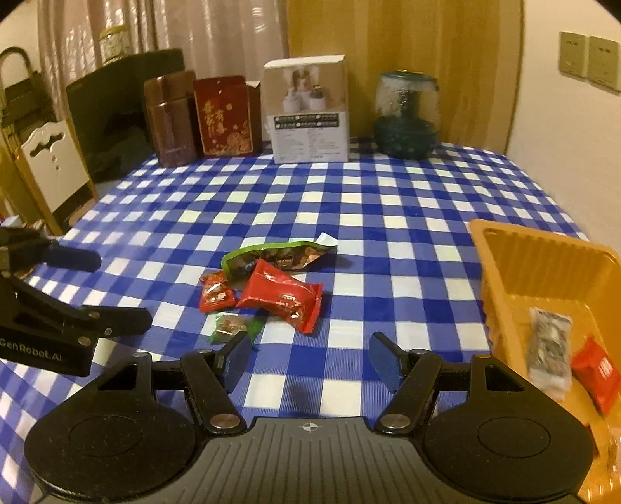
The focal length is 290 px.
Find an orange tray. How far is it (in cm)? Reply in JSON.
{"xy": [557, 273], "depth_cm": 21.3}
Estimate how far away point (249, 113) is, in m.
0.464
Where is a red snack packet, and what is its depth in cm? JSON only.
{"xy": [270, 289], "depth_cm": 23.1}
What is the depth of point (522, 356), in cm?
12.5
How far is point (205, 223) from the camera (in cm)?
36.0
